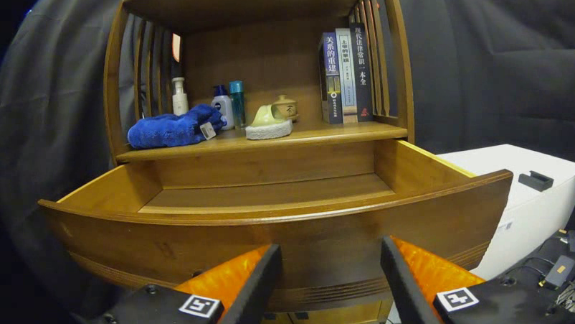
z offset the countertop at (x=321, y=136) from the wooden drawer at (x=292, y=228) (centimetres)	23.4
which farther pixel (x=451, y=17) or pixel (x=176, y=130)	pixel (x=451, y=17)
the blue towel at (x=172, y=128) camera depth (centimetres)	40.6
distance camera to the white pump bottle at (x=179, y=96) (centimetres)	61.1
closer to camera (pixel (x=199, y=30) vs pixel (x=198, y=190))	pixel (x=198, y=190)
